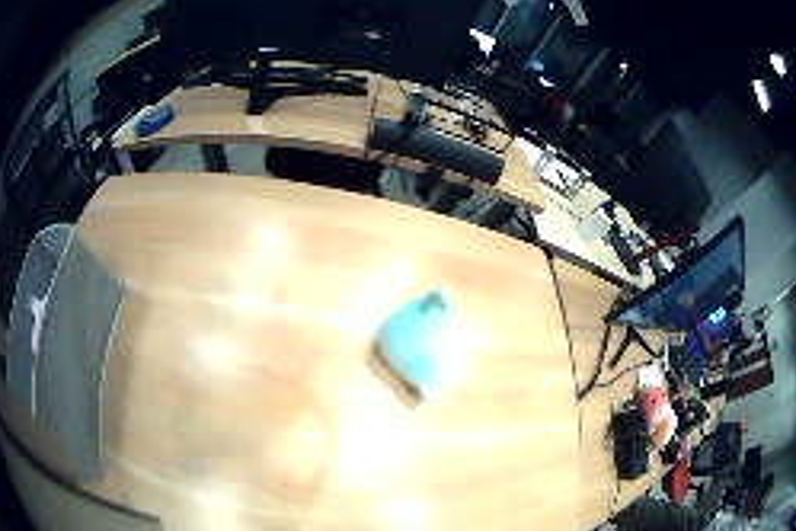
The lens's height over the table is 331 mm.
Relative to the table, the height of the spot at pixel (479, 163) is 109 mm.
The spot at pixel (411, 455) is 0 mm above the table.
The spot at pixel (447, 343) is 89 mm above the table.
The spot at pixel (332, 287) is 0 mm above the table.
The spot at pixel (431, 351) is 86 mm above the table.
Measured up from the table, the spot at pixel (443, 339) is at 90 mm.
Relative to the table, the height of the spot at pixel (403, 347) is 74 mm.
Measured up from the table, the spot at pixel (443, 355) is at 86 mm.
